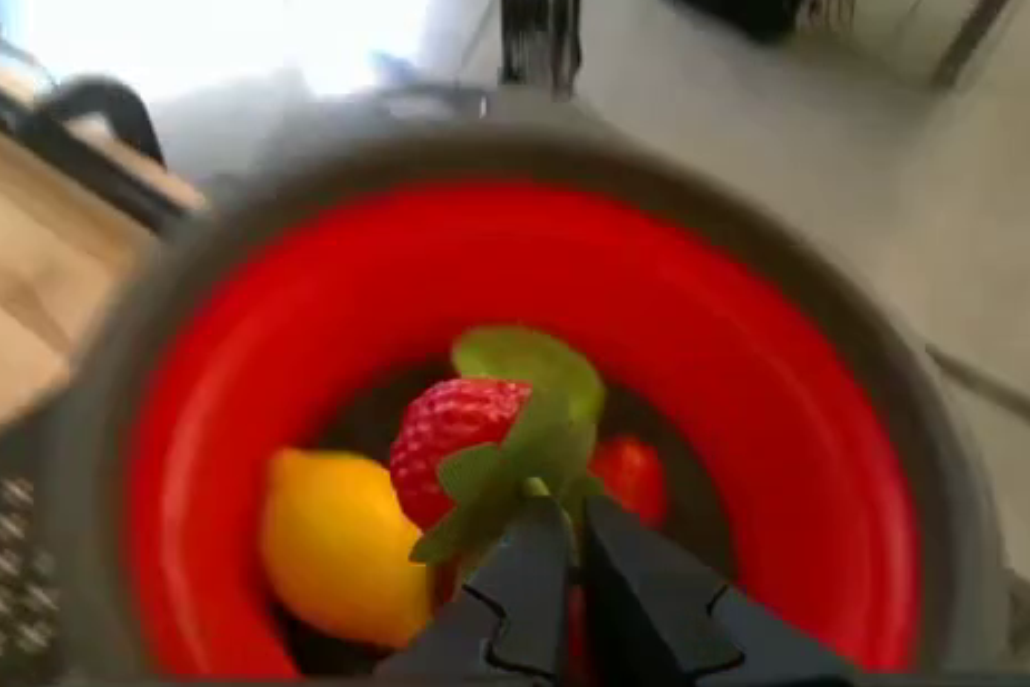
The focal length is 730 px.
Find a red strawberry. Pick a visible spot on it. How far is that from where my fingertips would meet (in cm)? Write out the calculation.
Where the fingertips would meet: pixel (583, 521), depth ≈ 10.9 cm
Red strawberry: pixel (460, 415), depth ≈ 12.5 cm
Ahead = object depth - fingertip depth = 12.5 - 10.9 = 1.6 cm
Right of the fingertips ≈ -2.0 cm
Down from the fingertips ≈ -1.6 cm
Distance = √(ahead² + right² + down²) = √(1.6² + (-2.0)² + (-1.6)²) = 3.0 cm
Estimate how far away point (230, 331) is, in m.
0.184
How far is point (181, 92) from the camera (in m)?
1.879
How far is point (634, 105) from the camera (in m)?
2.086
